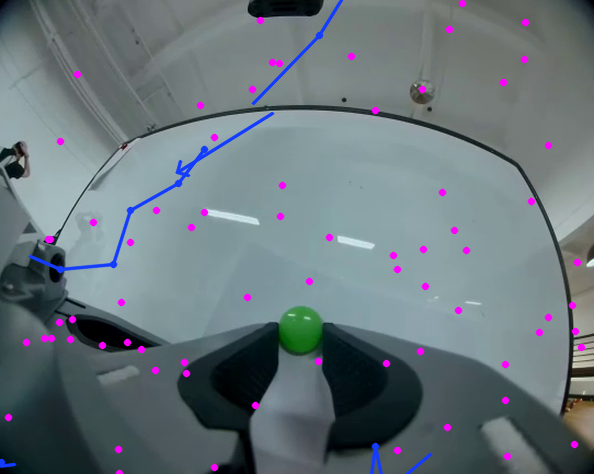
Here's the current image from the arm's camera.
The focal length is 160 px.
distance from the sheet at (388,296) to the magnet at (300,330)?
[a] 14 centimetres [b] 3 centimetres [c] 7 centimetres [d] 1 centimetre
[c]
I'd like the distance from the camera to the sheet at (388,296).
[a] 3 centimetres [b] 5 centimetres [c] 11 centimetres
[c]
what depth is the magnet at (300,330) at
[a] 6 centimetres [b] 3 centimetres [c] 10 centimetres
[c]
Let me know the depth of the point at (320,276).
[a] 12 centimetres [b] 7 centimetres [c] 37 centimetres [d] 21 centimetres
[a]
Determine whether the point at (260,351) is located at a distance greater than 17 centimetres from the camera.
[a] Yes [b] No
[b]
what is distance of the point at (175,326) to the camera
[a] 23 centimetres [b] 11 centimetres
[b]
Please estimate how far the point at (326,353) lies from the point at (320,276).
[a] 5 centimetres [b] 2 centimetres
[a]
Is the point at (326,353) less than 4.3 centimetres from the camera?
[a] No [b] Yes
[a]
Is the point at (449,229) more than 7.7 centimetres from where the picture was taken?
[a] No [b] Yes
[b]
